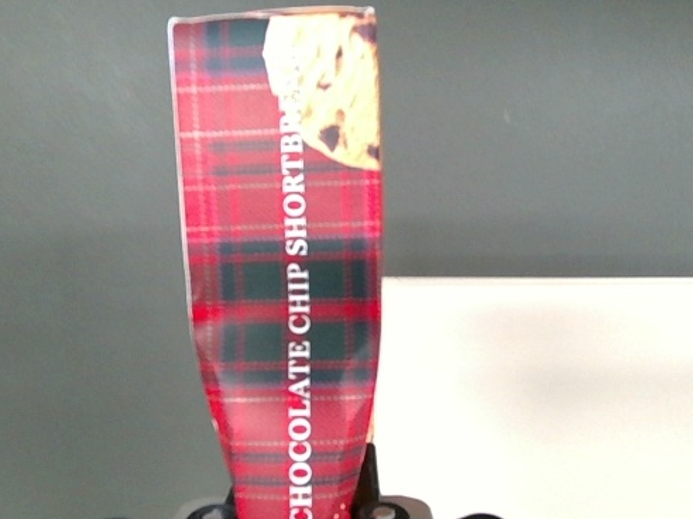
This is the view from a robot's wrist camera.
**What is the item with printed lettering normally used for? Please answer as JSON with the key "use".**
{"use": "holding and protecting food"}

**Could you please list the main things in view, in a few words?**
Tartan shortbread package, white surface, grey background, dark gripper parts

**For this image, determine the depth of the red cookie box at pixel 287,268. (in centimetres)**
10.8 cm.

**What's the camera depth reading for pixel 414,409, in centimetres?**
48.6 cm.

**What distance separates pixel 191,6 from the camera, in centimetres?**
43.3 cm.

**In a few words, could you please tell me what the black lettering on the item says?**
The lettering is white: "CHOCOLATE CHIP SHORTBR..."

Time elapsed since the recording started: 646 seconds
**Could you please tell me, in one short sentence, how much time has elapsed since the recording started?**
646 seconds have elapsed since the recording started.

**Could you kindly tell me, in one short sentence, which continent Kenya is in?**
Kenya is in Africa.

